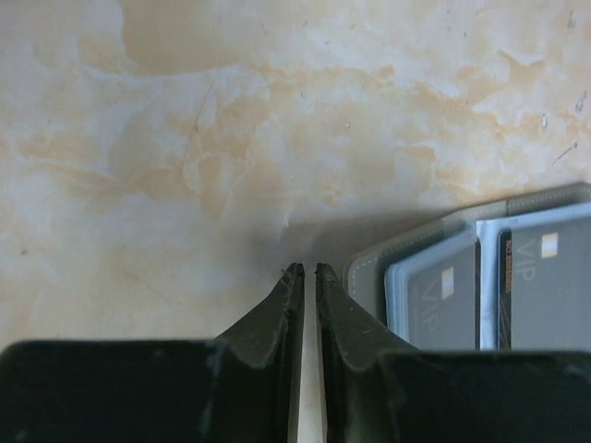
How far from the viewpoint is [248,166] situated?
0.141 metres

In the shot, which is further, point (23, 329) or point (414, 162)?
point (414, 162)

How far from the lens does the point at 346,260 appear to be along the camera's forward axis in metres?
0.160

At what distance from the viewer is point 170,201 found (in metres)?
0.135

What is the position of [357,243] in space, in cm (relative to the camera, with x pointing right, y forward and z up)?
(2.5, 16.0, -0.9)

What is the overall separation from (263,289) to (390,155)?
72 millimetres

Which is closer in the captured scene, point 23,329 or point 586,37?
point 23,329

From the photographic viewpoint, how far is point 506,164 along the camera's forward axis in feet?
0.586

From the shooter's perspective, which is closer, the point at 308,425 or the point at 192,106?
the point at 192,106

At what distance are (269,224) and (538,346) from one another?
0.147 m

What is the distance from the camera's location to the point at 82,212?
12.7 cm

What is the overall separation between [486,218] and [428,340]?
0.208 feet

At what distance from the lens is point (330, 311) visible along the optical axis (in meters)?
0.100

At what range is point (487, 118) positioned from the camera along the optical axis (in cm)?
17.1

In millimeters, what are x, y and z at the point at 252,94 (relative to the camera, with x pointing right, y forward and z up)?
(-15, 138, 44)

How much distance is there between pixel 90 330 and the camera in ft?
0.437

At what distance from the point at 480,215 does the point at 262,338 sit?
0.132 m
